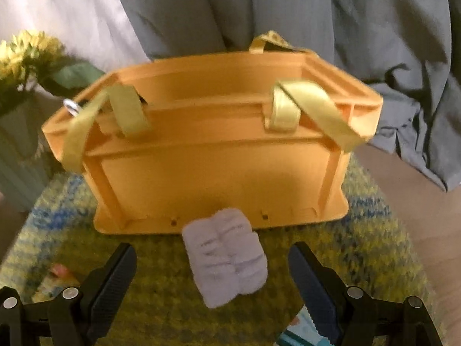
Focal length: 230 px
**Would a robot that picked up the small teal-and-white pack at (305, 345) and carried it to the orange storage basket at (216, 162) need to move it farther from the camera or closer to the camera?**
farther

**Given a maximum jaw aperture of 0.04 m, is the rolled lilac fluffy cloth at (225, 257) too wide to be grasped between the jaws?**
yes

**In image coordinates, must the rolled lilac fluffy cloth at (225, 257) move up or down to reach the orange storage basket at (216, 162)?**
up

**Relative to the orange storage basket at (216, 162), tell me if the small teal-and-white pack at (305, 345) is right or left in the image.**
right

